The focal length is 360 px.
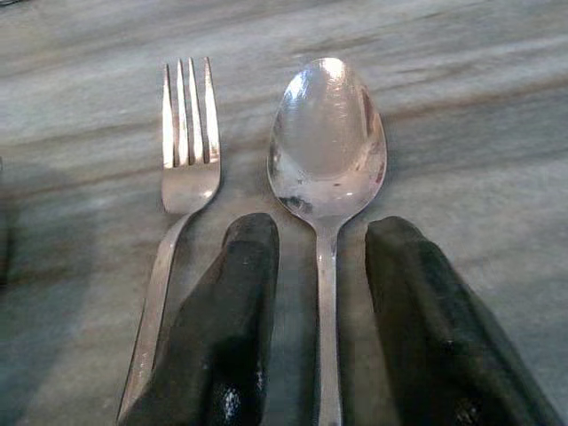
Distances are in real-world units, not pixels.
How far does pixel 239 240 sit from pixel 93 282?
50 mm

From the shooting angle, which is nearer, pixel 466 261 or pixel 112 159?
pixel 466 261

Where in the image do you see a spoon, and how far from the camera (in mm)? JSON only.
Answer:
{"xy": [326, 133], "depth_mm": 122}

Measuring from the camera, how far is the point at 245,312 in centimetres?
6.7

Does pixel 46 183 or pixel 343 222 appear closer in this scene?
pixel 343 222

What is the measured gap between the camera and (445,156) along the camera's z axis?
0.120m

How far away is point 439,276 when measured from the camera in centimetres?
7.3

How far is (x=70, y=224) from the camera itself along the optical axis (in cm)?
12.7

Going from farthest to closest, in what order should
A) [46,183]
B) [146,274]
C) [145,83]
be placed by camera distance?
1. [145,83]
2. [46,183]
3. [146,274]

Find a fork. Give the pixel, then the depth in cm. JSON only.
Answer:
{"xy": [185, 152], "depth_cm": 14.0}

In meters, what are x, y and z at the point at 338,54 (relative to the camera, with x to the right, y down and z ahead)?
(0.026, -0.075, 0.176)

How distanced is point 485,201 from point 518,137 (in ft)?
0.108

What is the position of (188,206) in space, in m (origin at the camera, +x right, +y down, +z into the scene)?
(-0.033, 0.000, 0.122)

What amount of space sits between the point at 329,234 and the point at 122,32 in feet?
0.727

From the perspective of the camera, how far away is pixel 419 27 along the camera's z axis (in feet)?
0.591

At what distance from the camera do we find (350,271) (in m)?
0.099

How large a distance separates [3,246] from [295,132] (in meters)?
0.110

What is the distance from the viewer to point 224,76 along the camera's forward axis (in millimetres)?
178

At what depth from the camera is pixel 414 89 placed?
14.7 cm
